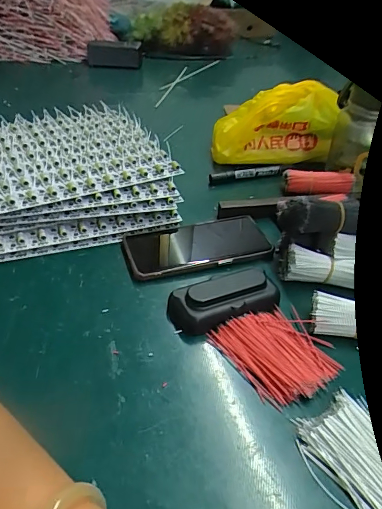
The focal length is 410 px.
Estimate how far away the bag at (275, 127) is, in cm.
62.4
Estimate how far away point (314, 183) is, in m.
0.549
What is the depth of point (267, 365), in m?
0.354
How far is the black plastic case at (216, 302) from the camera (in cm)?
39.3
